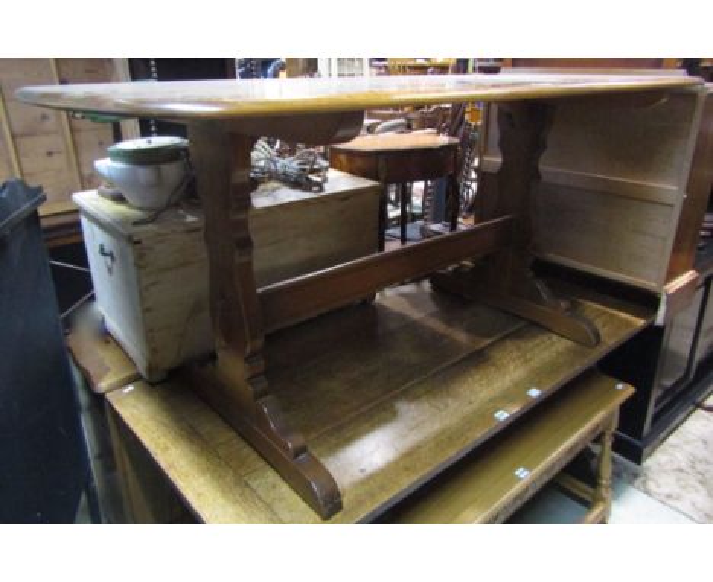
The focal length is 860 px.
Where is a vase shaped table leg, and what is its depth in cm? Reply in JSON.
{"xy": [517, 256], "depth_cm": 247.1}
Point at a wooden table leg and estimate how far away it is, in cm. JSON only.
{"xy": [246, 319], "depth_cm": 179.6}
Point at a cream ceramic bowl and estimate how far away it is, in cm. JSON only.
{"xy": [143, 182], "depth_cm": 200.2}
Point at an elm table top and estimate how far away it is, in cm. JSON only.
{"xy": [322, 92], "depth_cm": 155.7}
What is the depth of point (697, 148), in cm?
228.2
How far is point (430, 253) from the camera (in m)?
2.292
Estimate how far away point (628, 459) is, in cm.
274.3
